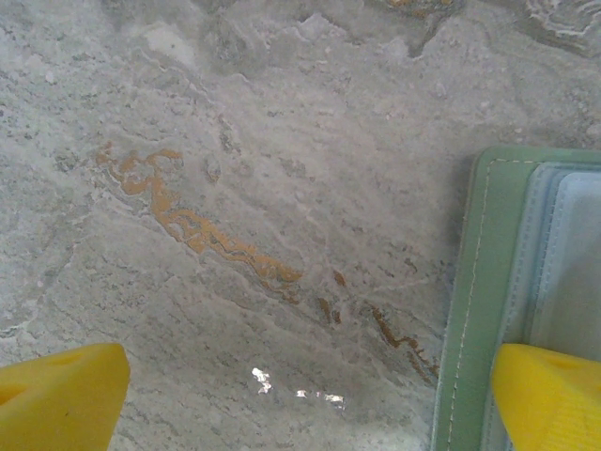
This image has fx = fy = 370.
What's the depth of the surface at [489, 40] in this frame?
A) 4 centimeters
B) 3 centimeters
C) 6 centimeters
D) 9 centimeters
D
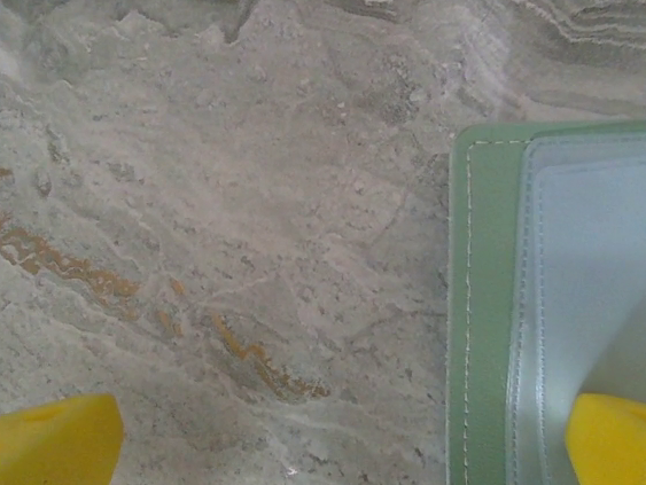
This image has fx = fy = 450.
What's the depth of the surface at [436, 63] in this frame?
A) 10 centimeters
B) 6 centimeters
A
